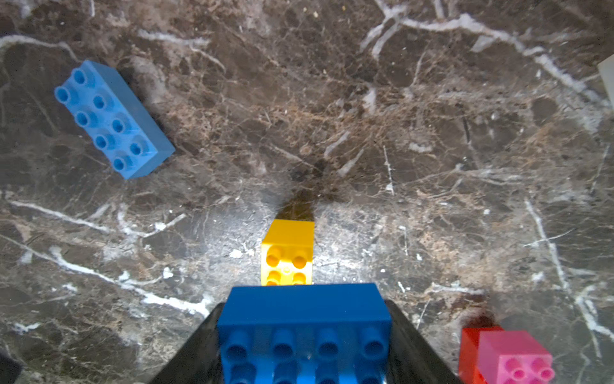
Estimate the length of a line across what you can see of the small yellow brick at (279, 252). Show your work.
Physical size ~ 3.1 cm
Edge pixels: (261, 251), (312, 254)
Size in pixels = sqrt((312 - 261)**2 + (254 - 251)**2) = 51 px
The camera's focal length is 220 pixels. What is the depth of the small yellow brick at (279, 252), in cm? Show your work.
Distance from the camera = focal length * physical size / size in pixels = 220 * 3.1 / 51 = 13.4 cm
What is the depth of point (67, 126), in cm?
16.0
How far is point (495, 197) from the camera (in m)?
0.16
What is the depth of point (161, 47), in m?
0.14
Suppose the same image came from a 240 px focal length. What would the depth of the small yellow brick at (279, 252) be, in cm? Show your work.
Distance from the camera = focal length * physical size / size in pixels = 240 * 3.1 / 51 = 14.6 cm
